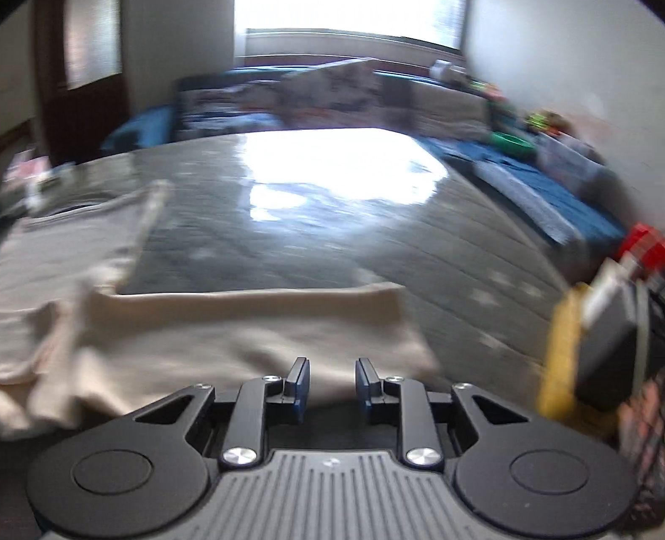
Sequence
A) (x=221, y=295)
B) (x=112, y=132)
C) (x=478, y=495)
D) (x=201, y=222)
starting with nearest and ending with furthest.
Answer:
(x=478, y=495) < (x=221, y=295) < (x=201, y=222) < (x=112, y=132)

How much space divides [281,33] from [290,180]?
2.512m

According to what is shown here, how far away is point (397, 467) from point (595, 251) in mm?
1600

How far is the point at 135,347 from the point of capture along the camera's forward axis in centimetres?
17.7

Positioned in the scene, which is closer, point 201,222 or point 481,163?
point 201,222

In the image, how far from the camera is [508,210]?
1399 mm

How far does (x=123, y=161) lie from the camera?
477 millimetres

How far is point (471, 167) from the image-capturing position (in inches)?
62.44

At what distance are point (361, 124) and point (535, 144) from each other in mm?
1173

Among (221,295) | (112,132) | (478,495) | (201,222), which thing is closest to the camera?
(478,495)

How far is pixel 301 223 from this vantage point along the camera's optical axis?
0.312 meters

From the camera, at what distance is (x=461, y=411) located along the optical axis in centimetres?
7.0

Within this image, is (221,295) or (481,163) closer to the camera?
(221,295)

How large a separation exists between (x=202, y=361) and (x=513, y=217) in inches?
62.12

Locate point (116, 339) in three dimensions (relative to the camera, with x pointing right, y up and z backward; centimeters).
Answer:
(-15.1, -4.6, -17.8)

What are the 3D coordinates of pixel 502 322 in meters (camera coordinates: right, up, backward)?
(0.137, -0.040, -0.223)

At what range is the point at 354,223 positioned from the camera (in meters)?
0.316

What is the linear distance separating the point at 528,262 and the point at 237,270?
293 millimetres

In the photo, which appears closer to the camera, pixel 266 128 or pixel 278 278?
pixel 278 278

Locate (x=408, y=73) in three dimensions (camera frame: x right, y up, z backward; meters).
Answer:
(0.636, 1.653, -2.202)

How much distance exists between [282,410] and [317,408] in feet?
0.286

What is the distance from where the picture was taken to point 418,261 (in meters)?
0.276

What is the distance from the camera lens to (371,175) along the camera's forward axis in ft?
1.370
